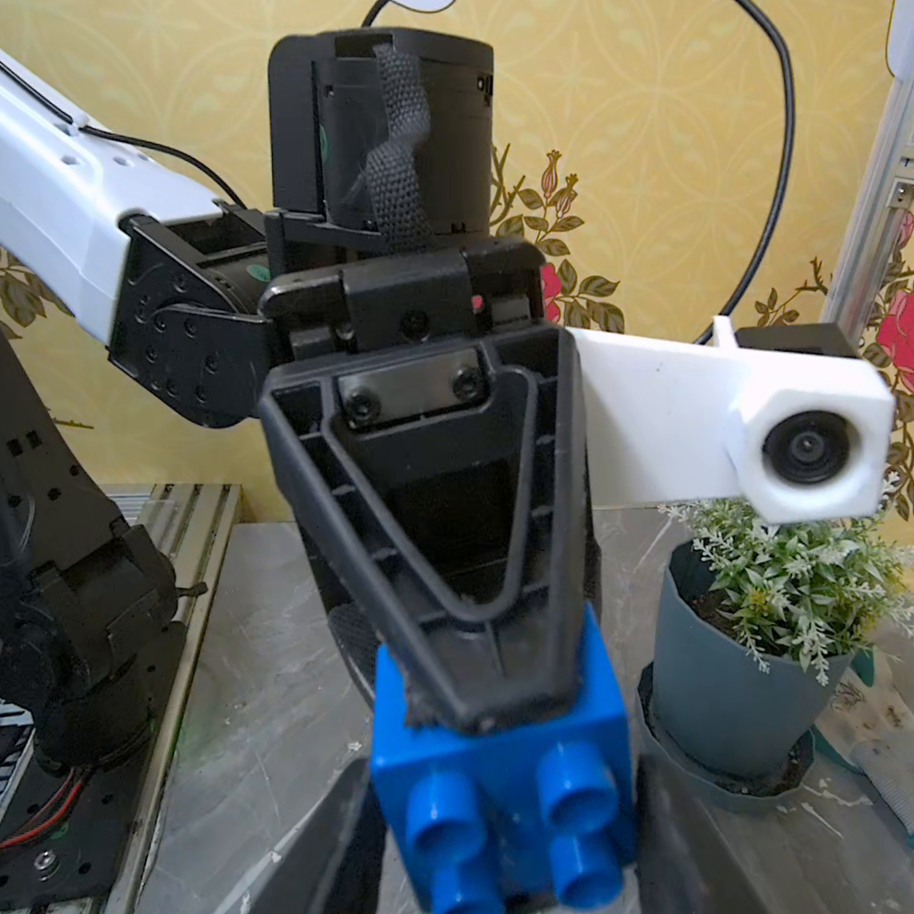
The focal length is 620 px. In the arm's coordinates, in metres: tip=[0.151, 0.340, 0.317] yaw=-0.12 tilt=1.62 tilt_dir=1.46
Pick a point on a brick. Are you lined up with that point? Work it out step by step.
Brick: at (502, 797)
Where the gripper would land if it went straight down: (501, 787)
Error right in the picture ~ -0.002 m
Error up in the picture ~ -0.011 m
Picture right, in the arm's axes = (cos(yaw), sin(yaw)) = (cos(-0.12), sin(-0.12)) = (0.993, -0.120)
Picture up, in the arm's axes = (-sin(yaw), cos(yaw)) = (0.120, 0.993)
Move = error right * picture right + error up * picture up = -0.002 * (0.993, -0.120) + (-0.011) * (0.120, 0.993) = (-0.003, -0.011) m
New position = tip + move = (0.151, 0.340) + (-0.003, -0.011) = (0.148, 0.329) m
Length of the move = sqrt((-0.003)**2 + (-0.011)**2) = 0.011 m
Lined up (within 0.02 m)? 0.011 < 0.02, so yes
